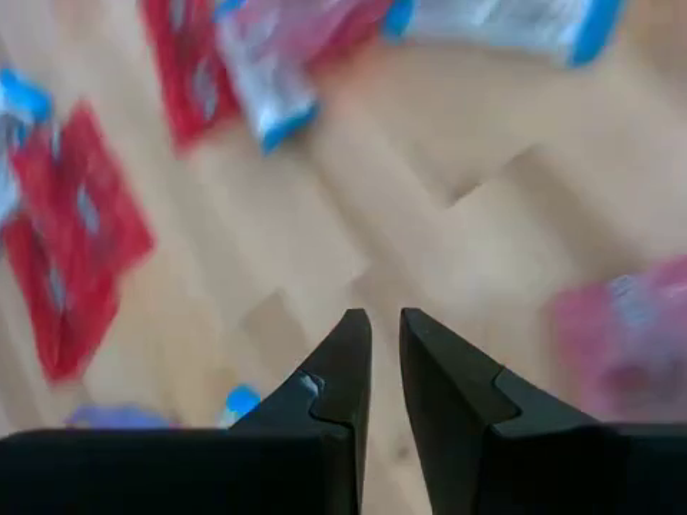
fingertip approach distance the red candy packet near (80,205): 163 millimeters
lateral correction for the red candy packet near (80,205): left
